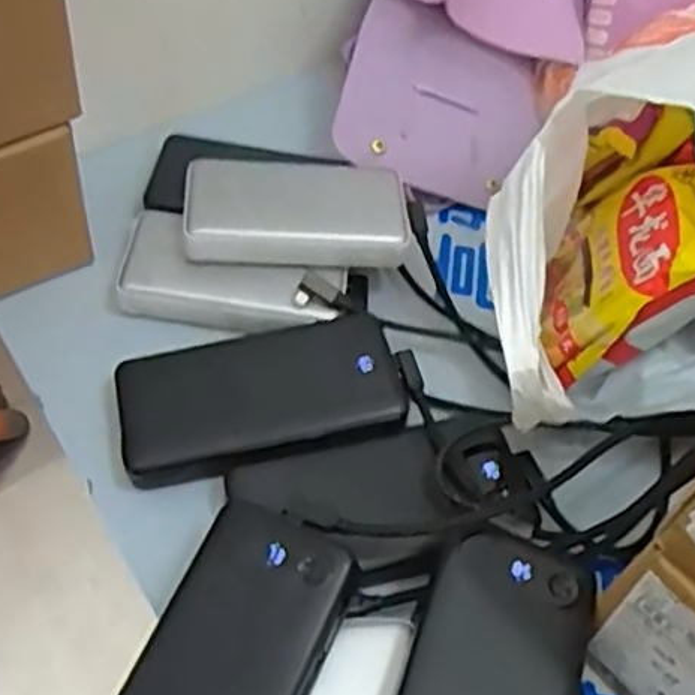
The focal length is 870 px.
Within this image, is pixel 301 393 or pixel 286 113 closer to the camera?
pixel 301 393

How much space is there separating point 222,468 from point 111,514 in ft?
0.219

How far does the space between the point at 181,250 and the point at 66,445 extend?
134mm

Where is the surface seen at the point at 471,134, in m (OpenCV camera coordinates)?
(0.092, -0.160, 0.643)

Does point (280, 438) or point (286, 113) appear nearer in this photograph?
point (280, 438)

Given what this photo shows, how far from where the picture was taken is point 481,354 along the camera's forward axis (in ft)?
1.752

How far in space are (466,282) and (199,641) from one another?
29.3 cm

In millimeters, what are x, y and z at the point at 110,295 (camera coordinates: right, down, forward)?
(-147, -32, 530)

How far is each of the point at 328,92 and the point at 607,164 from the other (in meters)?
0.224

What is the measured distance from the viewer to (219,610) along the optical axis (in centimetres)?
40.6

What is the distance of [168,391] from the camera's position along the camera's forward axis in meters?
0.493

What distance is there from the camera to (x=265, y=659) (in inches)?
15.52

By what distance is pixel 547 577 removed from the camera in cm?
43.0

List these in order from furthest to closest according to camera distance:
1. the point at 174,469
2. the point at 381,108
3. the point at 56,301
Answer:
the point at 381,108 → the point at 56,301 → the point at 174,469

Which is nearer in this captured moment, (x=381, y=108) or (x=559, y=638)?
(x=559, y=638)

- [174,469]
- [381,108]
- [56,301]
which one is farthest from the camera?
[381,108]

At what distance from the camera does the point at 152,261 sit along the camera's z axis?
1.766 feet

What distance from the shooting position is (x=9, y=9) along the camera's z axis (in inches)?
15.38

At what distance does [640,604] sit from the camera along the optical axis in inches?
15.47

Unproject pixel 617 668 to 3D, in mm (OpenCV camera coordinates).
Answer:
(127, 150, 440)

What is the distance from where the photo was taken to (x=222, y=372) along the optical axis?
19.65 inches

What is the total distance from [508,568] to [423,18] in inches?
15.73

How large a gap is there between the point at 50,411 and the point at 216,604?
0.163 metres
